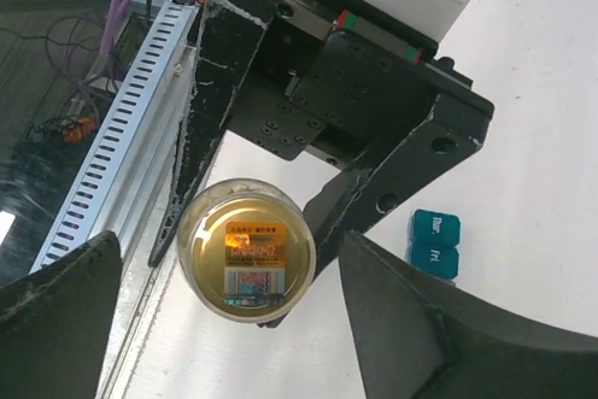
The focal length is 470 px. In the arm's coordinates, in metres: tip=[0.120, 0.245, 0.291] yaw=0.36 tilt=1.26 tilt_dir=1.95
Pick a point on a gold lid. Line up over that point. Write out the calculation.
Gold lid: pixel (251, 247)
Going straight down, the gripper lands at: (231, 243)
Gap right in the image ≈ 0.006 m
Gap up in the image ≈ -0.004 m
Image right, in the arm's axes = (cos(yaw), sin(yaw)) = (cos(0.36), sin(0.36)) = (0.936, 0.352)
Image up, in the arm's axes = (-sin(yaw), cos(yaw)) = (-0.352, 0.936)
Move = gap right * image right + gap up * image up = 0.006 * (0.936, 0.352) + (-0.004) * (-0.352, 0.936) = (0.007, -0.002) m
Goal = tip + move = (0.120, 0.245) + (0.007, -0.002) = (0.127, 0.243) m
Distance to move = sqrt(0.007^2 + (-0.002)^2) = 0.007 m
Lined up to begin with (within 0.02 m)? 0.007 < 0.02, so yes
